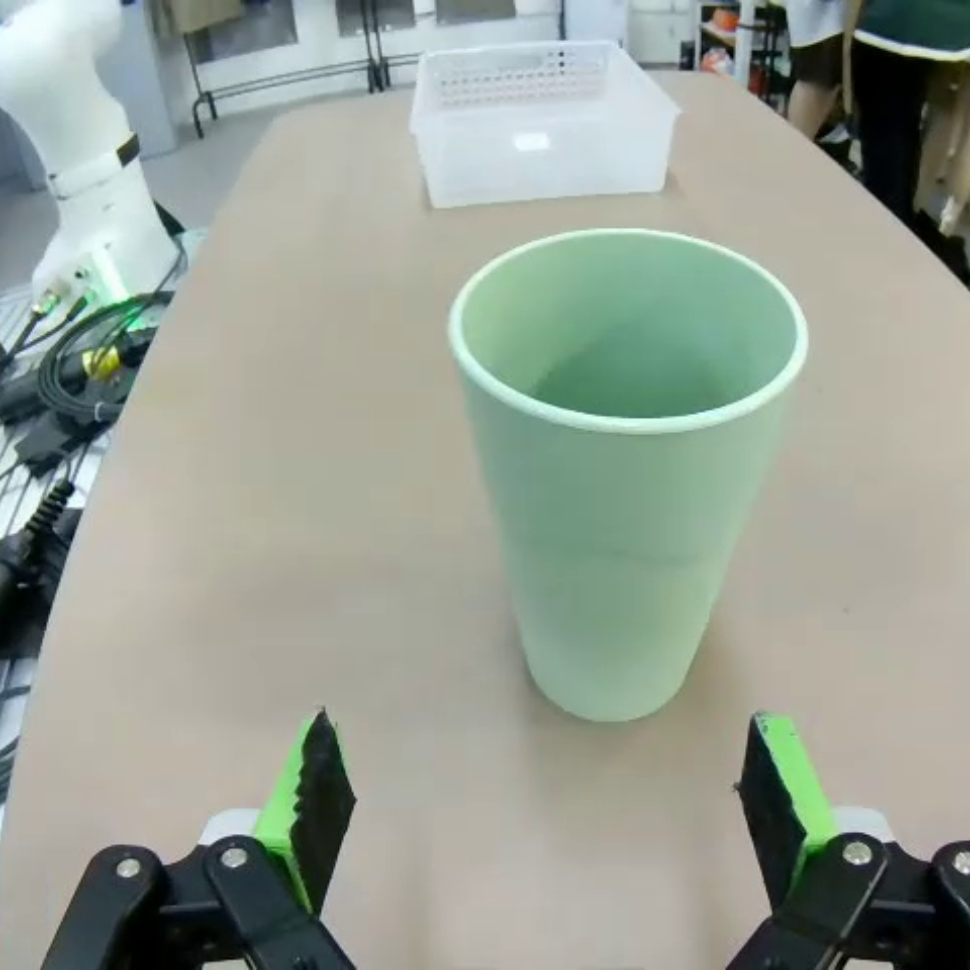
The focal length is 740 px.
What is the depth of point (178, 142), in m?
3.16
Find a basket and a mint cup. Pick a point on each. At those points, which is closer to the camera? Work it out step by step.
Basket: at (479, 136), depth: about 50.9 cm
Mint cup: at (633, 358), depth: about 22.4 cm
Comparison: 22.4 < 50.9
Closer to the camera: mint cup
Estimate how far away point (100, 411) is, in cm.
59.7
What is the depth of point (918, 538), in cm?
31.8
